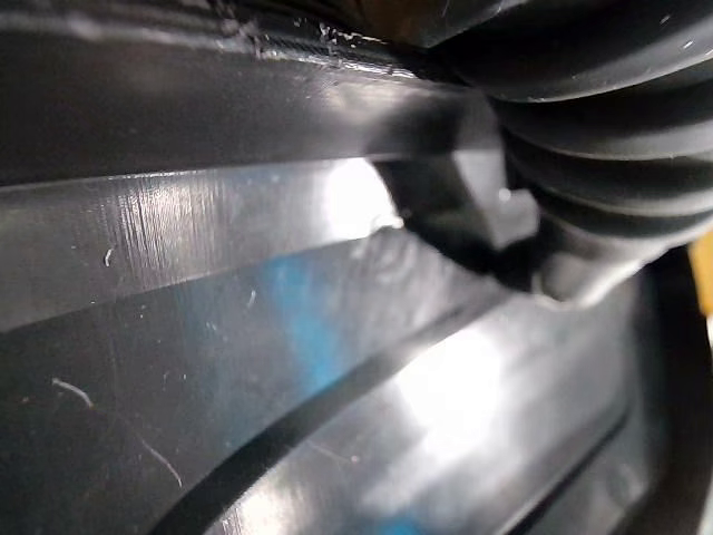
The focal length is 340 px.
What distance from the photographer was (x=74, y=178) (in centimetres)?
7.0

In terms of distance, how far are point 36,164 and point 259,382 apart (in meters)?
0.065

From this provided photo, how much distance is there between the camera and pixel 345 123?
0.249 feet

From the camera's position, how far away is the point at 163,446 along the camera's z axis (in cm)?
7.9

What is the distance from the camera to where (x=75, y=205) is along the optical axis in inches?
2.76

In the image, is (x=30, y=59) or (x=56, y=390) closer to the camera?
(x=30, y=59)

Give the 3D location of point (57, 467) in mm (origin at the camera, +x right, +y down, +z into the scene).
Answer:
(-64, 39, 69)

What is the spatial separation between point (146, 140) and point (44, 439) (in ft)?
0.210

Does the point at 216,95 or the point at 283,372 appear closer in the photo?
the point at 216,95

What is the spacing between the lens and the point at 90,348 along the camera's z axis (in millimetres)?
74

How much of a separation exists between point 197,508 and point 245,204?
2.94 inches

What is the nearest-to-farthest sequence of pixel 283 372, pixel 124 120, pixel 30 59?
1. pixel 30 59
2. pixel 124 120
3. pixel 283 372

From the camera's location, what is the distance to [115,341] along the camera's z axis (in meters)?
0.076

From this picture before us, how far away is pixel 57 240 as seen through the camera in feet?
0.224

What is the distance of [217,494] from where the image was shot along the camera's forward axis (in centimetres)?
8.3

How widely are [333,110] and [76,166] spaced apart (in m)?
0.052

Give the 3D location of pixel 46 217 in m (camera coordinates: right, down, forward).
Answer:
(-0.064, -0.012, 0.067)

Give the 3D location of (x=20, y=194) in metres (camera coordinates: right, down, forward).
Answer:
(-0.067, -0.016, 0.065)

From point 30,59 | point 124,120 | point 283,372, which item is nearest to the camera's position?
point 30,59

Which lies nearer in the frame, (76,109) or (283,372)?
(76,109)

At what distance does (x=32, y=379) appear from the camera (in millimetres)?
67

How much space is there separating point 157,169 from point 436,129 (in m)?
0.071

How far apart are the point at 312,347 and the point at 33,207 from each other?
68 mm
